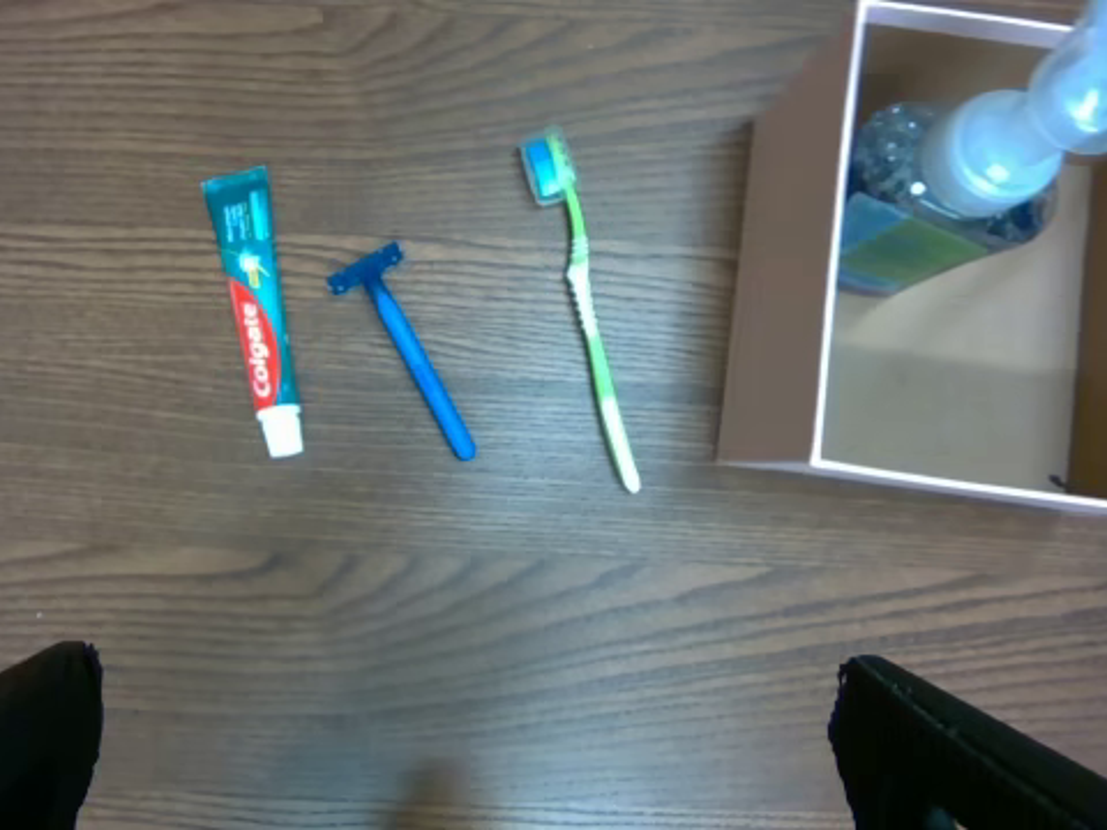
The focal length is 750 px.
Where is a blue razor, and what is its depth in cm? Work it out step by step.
Position in the image: (365, 273)
Opposite edges: (361, 262), (474, 449)
Size in pixels = sqrt((474 - 361)**2 + (449 - 262)**2) = 218 px
Real size ~ 10.8 cm
Depth = focal length * real size / size in pixels = 750 * 10.8 / 218 = 37.2 cm
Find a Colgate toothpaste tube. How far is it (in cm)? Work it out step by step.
Position in the image: (236, 194)
Opposite edges: (233, 173), (298, 452)
Size in pixels = sqrt((298 - 233)**2 + (452 - 173)**2) = 286 px
Real size ~ 14.6 cm
Depth = focal length * real size / size in pixels = 750 * 14.6 / 286 = 38.3 cm
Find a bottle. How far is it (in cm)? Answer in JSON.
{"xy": [949, 204], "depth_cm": 26.9}
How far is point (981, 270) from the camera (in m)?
0.390
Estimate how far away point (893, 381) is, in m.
0.385
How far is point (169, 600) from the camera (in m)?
0.369
